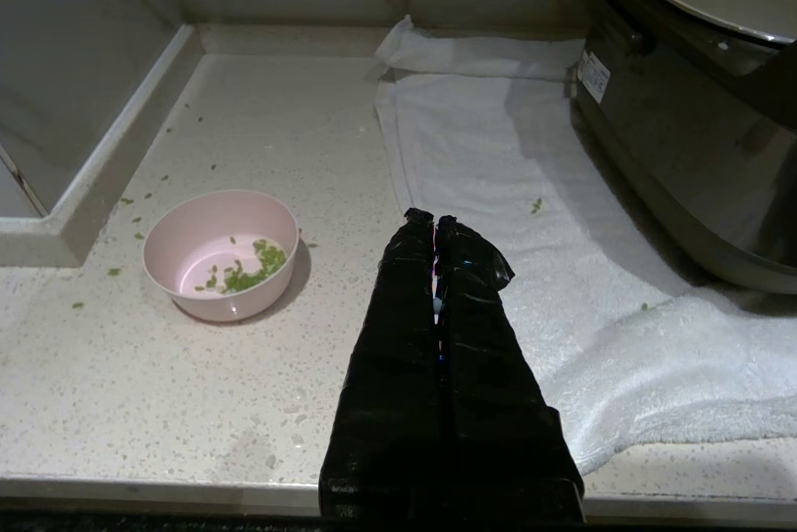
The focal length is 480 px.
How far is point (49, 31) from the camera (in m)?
0.390
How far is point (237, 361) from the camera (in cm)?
35.7
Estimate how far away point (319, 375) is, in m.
0.351
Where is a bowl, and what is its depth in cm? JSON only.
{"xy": [204, 239], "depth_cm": 41.9}
